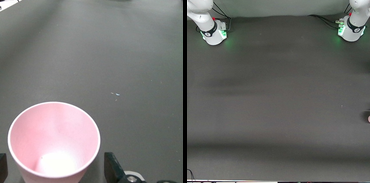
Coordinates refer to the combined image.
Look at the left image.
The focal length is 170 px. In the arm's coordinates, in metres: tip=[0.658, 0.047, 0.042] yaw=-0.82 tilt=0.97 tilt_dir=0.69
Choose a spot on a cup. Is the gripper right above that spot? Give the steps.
Cup: at (54, 149)
Going straight down, the gripper lands at: (55, 181)
Gap right in the picture ≈ -0.003 m
Gap up in the picture ≈ 0.032 m
Picture right, in the arm's axes = (cos(yaw), sin(yaw)) = (cos(-0.82), sin(-0.82)) = (0.682, -0.731)
Picture up, in the arm's axes = (-sin(yaw), cos(yaw)) = (0.731, 0.682)
Move = gap right × picture right + gap up × picture up = -0.003 × (0.682, -0.731) + 0.032 × (0.731, 0.682) = (0.021, 0.024) m
Target = tip + move = (0.658, 0.047) + (0.021, 0.024) = (0.679, 0.071) m
Distance to move = √(0.021² + 0.024²) = 0.032 m
Lined up (within 0.02 m)? 0.032 ≥ 0.02, so no
